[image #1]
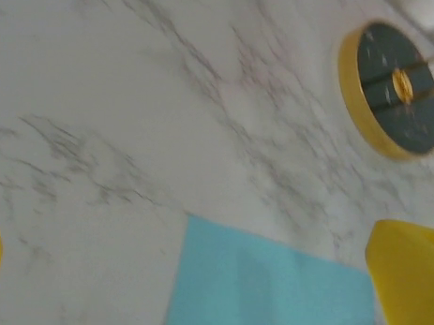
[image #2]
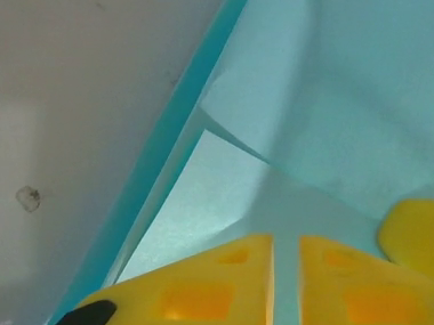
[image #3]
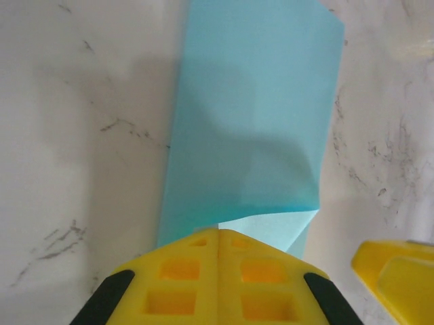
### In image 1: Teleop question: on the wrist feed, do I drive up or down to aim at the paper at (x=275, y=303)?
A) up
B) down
B) down

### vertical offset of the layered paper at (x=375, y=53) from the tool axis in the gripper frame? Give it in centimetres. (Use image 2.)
Up by 2 centimetres

